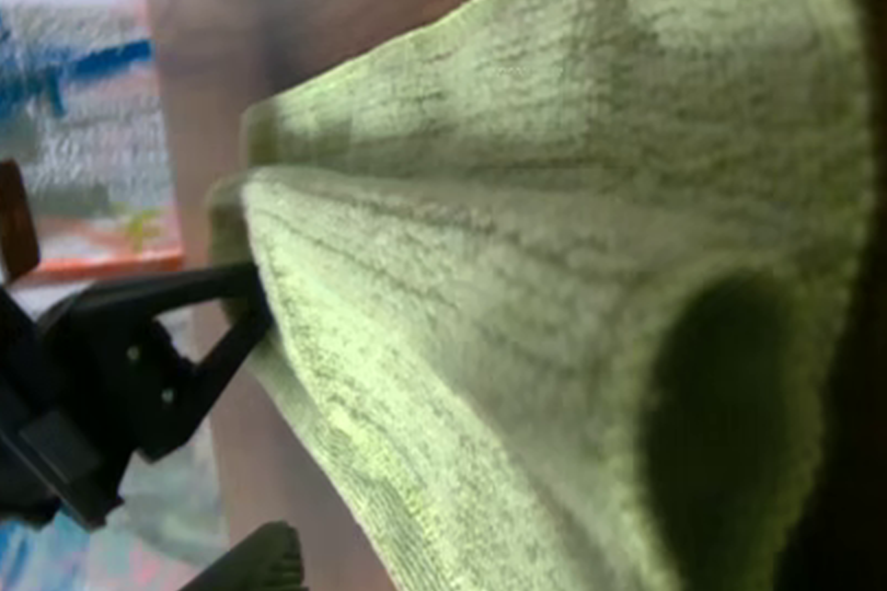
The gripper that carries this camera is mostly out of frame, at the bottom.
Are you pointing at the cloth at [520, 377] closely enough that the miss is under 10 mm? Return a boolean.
False
